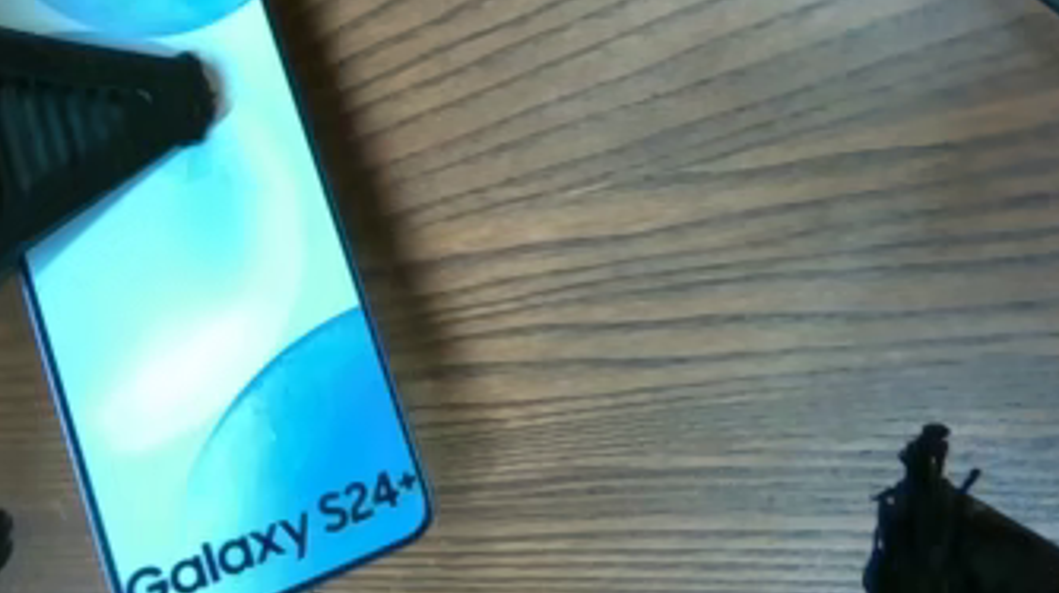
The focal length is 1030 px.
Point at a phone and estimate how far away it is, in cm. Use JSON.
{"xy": [233, 420], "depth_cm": 23.8}
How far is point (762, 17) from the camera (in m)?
0.233
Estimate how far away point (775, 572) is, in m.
0.251
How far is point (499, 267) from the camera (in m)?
0.274
